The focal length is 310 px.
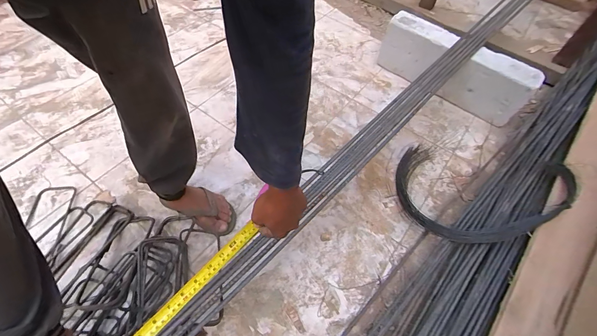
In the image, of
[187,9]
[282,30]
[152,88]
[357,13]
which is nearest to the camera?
[282,30]

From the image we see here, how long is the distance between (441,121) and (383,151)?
290 millimetres

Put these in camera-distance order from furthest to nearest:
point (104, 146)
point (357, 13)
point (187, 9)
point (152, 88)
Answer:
point (357, 13) > point (187, 9) > point (104, 146) > point (152, 88)

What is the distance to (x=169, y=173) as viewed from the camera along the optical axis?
71.7 centimetres

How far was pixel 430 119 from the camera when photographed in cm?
116.6

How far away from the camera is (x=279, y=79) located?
0.319 metres

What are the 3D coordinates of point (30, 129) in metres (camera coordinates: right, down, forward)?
(-0.880, -0.127, 1.024)

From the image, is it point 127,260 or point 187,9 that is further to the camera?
point 187,9

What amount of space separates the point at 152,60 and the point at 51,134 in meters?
0.810

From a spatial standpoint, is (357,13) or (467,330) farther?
(357,13)

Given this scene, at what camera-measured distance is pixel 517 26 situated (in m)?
1.585

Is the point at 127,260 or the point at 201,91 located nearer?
the point at 127,260

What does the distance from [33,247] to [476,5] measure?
82.65 inches

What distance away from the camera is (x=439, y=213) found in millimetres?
924

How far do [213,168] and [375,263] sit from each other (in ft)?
1.836

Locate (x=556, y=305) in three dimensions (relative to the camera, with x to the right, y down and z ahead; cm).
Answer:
(55.8, 29.8, 67.6)

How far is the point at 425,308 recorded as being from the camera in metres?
0.741

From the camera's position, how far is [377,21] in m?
1.585

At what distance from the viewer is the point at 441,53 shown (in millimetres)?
1054

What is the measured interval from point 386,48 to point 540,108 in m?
0.602

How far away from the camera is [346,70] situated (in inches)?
51.24

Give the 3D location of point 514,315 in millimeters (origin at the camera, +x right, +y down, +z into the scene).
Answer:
(455, 311, 658)

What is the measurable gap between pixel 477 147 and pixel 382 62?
502 mm
